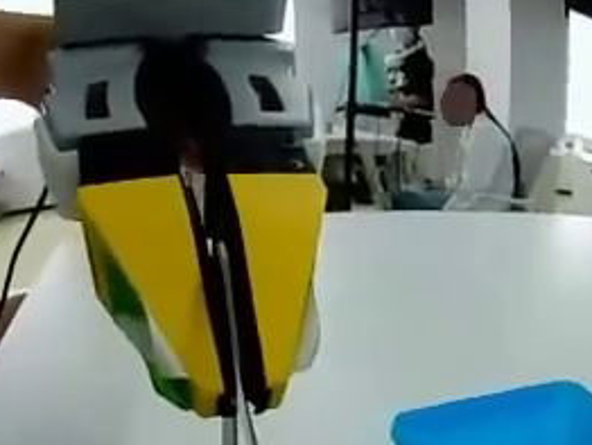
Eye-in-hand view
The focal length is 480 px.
distance from camera to the point at [455, 28]: 4390 mm
distance the point at [394, 353] to the point at [480, 170]: 1895 mm
the point at [480, 170] to the point at [394, 353] depth separation: 1703 mm
sensor-to-point at [175, 227] distance: 93 mm
the point at [279, 50] / the point at [175, 227] distance: 93 mm
